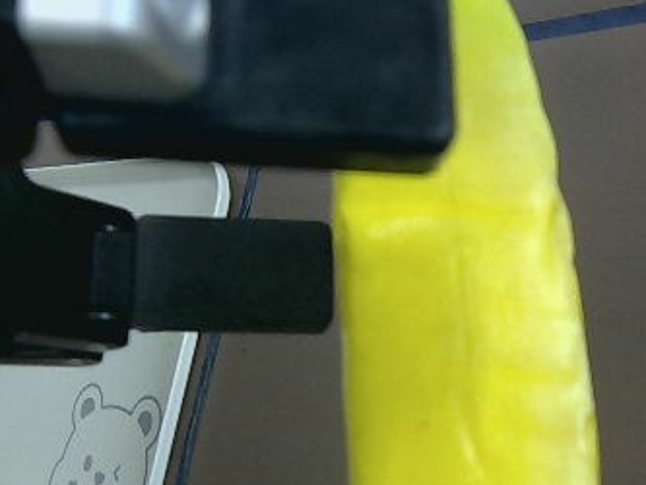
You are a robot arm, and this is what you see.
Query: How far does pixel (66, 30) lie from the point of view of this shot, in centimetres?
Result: About 7.7 cm.
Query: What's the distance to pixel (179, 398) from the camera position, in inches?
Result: Around 21.3 in.
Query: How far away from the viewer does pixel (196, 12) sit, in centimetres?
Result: About 8.5 cm.
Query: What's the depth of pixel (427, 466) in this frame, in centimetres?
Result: Close to 11.3 cm.
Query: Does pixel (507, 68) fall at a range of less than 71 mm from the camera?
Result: No.
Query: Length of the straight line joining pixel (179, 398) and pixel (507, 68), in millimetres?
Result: It comes to 443 mm.
